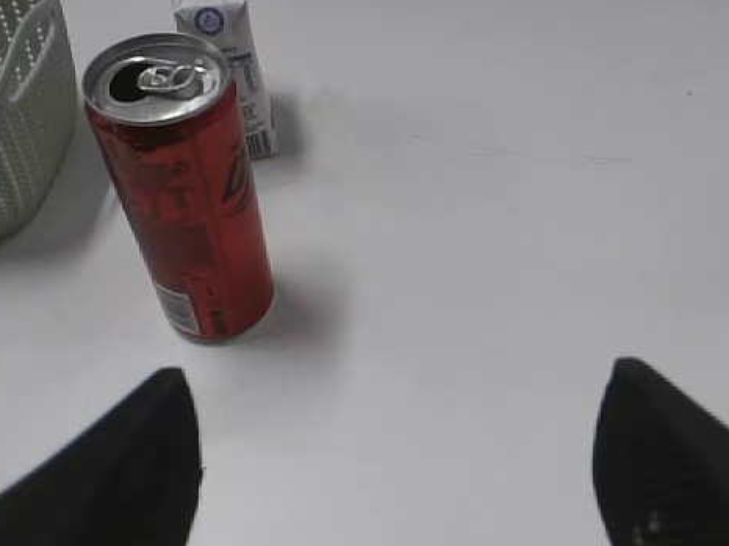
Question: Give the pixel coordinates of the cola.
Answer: <183, 191>

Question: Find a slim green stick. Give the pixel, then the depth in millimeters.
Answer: Slim green stick not visible.

